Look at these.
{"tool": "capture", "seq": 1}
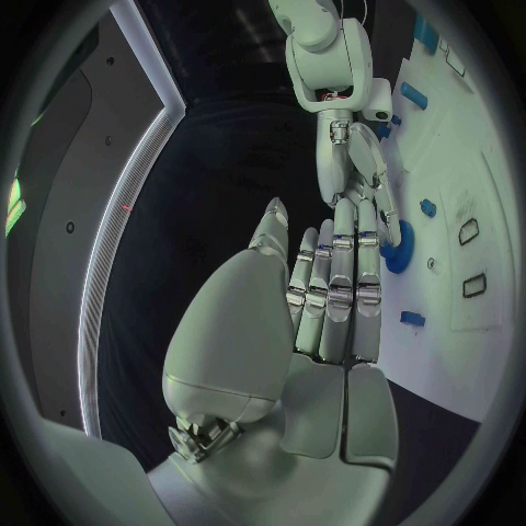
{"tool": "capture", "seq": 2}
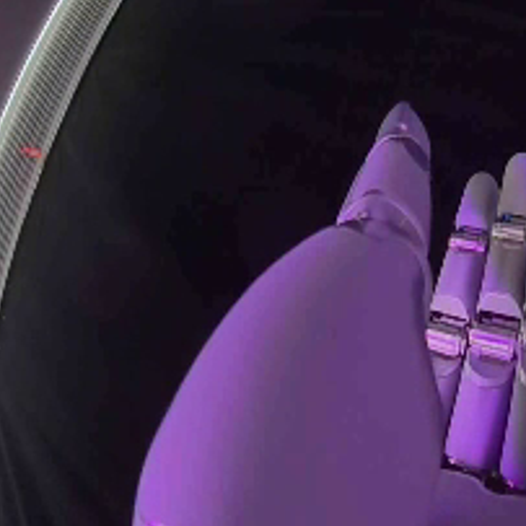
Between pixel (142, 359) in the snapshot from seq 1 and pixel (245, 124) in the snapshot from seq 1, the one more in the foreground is pixel (142, 359) in the snapshot from seq 1.
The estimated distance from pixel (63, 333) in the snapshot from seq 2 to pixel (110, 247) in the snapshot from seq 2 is 23.7 centimeters.
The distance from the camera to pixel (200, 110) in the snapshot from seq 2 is 83.2 centimeters.
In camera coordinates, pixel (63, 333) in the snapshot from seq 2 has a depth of 89.9 centimeters.
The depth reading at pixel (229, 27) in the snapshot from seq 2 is 85.9 centimeters.
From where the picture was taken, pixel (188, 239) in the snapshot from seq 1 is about 71.0 centimeters away.
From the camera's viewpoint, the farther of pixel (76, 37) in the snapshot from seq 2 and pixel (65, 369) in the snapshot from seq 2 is pixel (76, 37) in the snapshot from seq 2.
